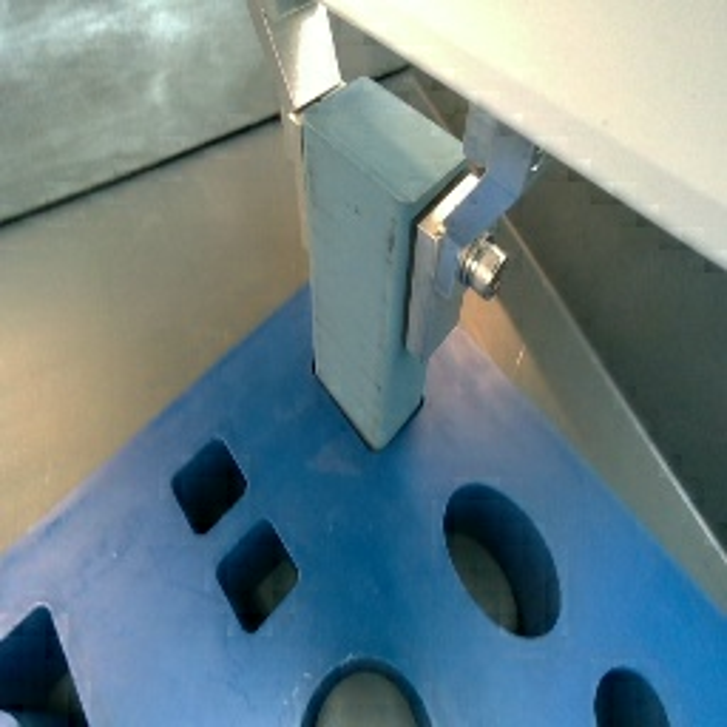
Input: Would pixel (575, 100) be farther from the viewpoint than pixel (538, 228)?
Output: No.
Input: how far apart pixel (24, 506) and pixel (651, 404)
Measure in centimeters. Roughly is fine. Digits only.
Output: 32
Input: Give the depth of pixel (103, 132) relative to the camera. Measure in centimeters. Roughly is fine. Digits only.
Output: 30
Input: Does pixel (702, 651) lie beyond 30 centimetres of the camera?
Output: No.
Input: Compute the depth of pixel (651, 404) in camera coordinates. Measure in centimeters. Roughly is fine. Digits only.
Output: 22
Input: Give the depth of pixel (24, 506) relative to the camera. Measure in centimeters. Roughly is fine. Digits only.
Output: 22
